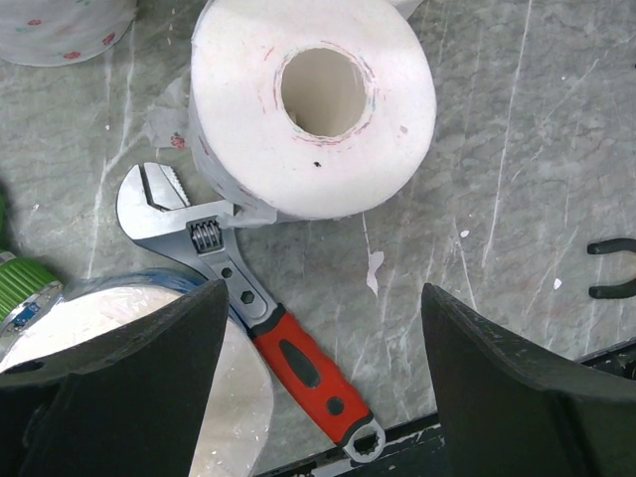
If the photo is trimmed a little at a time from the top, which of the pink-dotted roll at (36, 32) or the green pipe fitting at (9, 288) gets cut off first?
the pink-dotted roll

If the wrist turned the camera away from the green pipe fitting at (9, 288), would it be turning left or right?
right

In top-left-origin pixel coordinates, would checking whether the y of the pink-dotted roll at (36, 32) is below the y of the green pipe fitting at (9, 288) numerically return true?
yes

